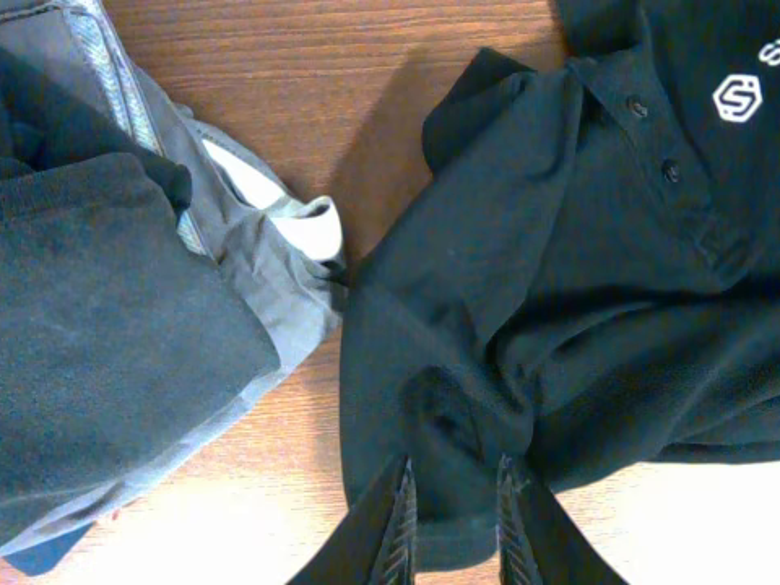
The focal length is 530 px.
1. To tow the black fabric at (104, 342) closer to the centre of the photo, which side of it should the rope be tied to, left or right?
1) right
2) left
1
2. If only the left half of the picture were blacked out, would the grey garment at (57, 33) be mostly blacked out too?
1) yes
2) no
1
